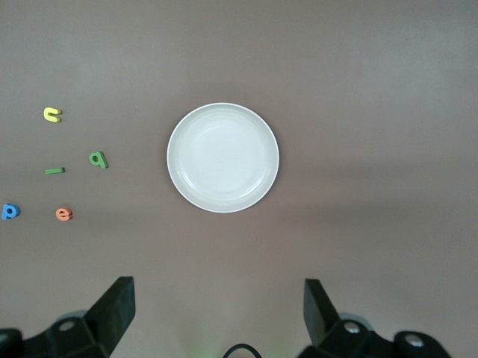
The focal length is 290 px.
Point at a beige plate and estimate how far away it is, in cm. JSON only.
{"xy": [222, 158], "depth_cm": 53.4}
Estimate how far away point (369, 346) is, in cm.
9.8
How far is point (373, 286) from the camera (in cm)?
60.5
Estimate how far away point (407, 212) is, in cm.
56.3
